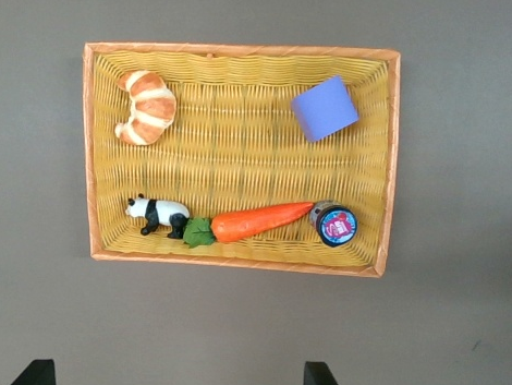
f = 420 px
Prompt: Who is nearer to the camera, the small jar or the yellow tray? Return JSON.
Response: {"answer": "small jar"}

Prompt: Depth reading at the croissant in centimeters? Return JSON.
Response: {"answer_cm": 55.3}

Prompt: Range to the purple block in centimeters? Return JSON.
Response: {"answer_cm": 51.9}

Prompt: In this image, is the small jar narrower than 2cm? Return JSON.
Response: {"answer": false}

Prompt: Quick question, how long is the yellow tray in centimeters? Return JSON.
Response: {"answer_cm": 40.1}

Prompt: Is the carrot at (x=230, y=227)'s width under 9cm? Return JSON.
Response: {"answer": true}

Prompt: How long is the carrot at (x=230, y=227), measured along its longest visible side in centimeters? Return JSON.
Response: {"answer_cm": 17.0}

